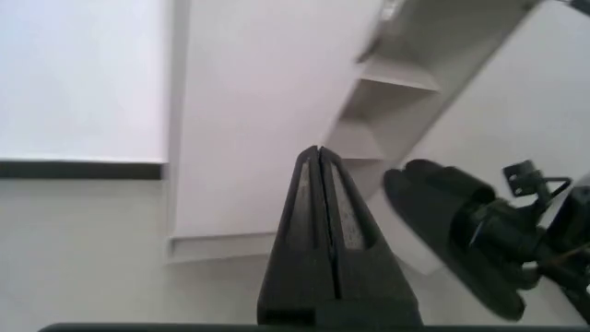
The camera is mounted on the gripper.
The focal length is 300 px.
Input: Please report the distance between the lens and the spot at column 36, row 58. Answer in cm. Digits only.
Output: 34.8
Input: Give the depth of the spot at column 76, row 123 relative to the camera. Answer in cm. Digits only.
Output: 41.2
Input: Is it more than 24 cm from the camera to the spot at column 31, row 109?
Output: Yes.
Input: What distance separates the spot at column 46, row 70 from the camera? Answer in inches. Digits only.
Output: 14.1
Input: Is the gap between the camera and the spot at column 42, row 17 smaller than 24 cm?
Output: No.
